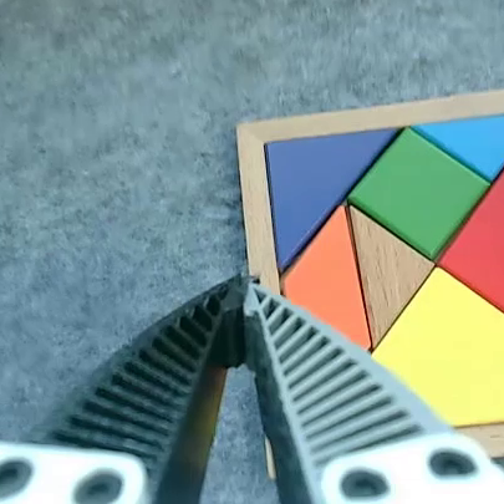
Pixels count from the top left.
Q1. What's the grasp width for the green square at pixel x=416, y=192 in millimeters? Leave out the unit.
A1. 35

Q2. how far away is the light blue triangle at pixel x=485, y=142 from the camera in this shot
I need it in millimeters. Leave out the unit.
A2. 198

